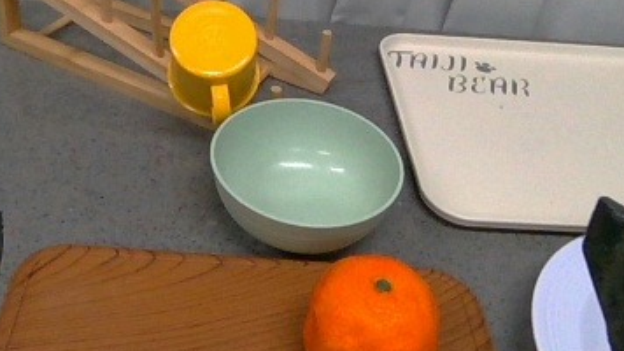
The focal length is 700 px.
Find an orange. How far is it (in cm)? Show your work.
Position in the image: (370, 332)
Edges: (307, 312), (436, 344)
Size in the image = sqrt((436 - 307)**2 + (344 - 312)**2) = 133 px
Actual size ~ 6.8 cm
Depth = focal length * actual size / size in the image = 700 * 6.8 / 133 = 35.8 cm
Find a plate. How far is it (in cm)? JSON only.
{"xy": [568, 329], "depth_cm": 41.8}
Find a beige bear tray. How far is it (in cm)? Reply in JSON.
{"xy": [523, 130], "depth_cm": 63.5}
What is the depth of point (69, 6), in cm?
61.8
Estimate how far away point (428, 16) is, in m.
0.779
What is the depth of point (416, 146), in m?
0.596
